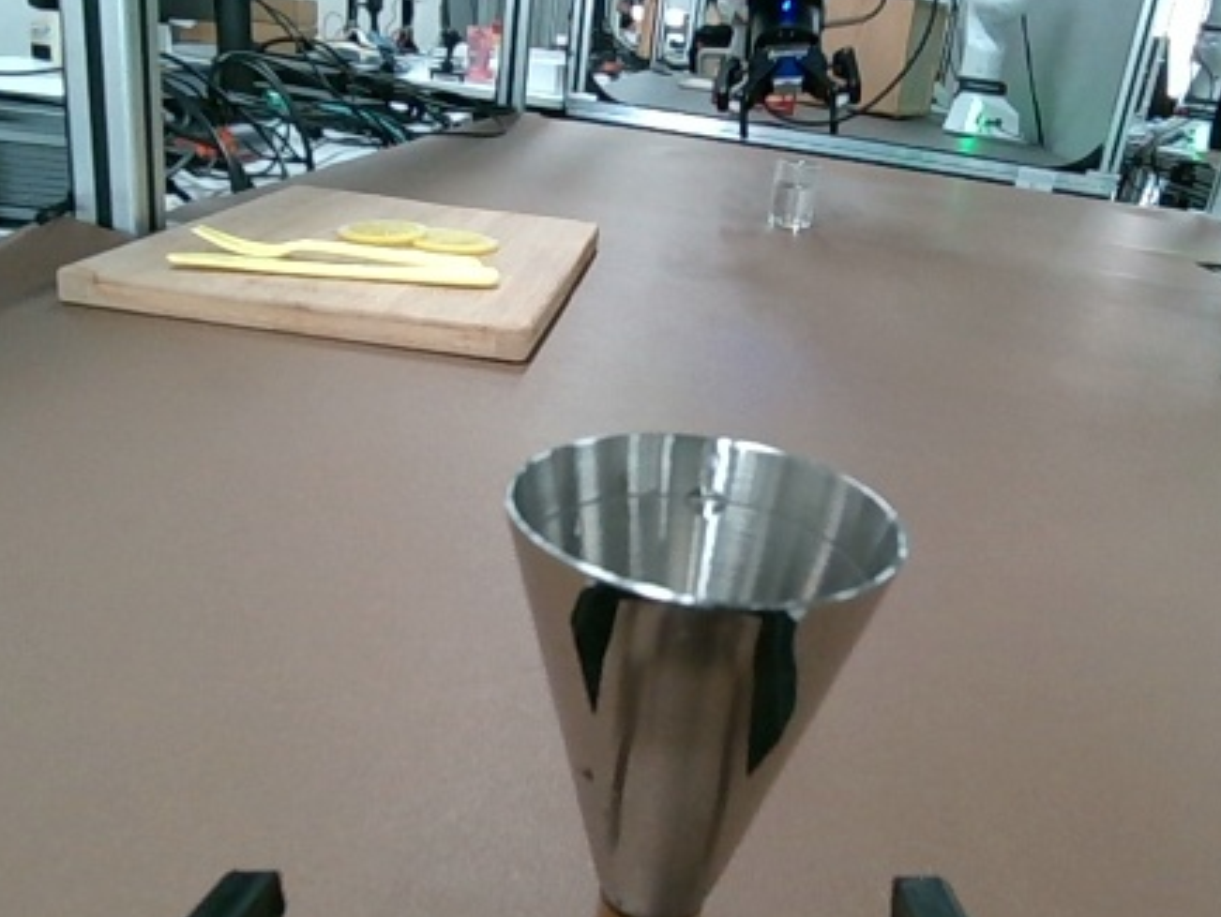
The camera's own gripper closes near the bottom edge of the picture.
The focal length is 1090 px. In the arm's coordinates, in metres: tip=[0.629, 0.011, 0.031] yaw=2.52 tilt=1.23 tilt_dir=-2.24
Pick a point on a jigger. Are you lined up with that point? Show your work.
Jigger: at (696, 729)
Going straight down, the gripper lands at: (591, 899)
Offset right in the image ≈ 0.009 m
Offset up in the image ≈ -0.026 m (measured in the arm's xy plane; from this camera angle, the point appears above the landing spot)
Image right, in the arm's axes = (cos(yaw), sin(yaw)) = (cos(2.52), sin(2.52)) = (-0.813, 0.582)
Image up, in the arm's axes = (-sin(yaw), cos(yaw)) = (-0.582, -0.813)
Move = offset right × image right + offset up × image up = 0.009 × (-0.813, 0.582) + (-0.026) × (-0.582, -0.813) = (0.008, 0.026) m
Goal = tip + move = (0.629, 0.011) + (0.008, 0.026) = (0.637, 0.037) m
Distance to move = √(0.008² + 0.026²) = 0.027 m
Lined up (within 0.02 m)? 0.027 ≥ 0.02, so no
